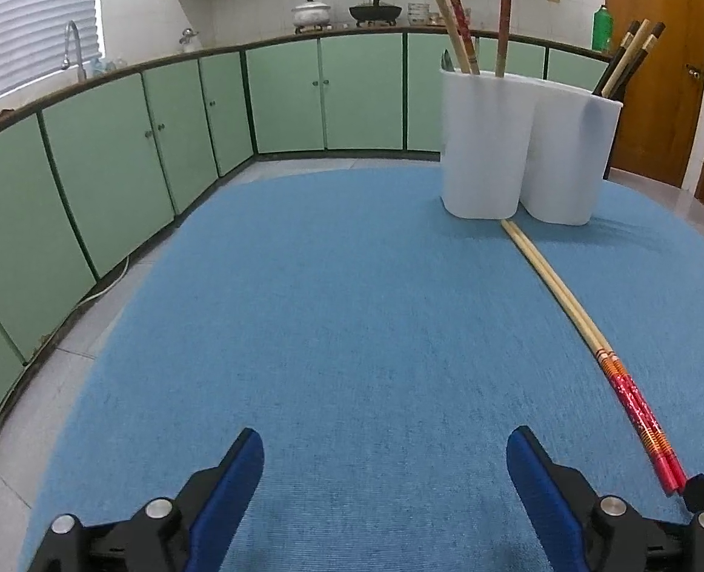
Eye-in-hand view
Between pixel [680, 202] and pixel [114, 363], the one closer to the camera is pixel [114, 363].
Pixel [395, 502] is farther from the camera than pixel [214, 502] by 5 cm.
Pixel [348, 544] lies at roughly 11 cm from the camera.
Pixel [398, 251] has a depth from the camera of 26 cm.
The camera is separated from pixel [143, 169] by 129 cm.
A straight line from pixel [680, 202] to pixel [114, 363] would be 279 cm long.
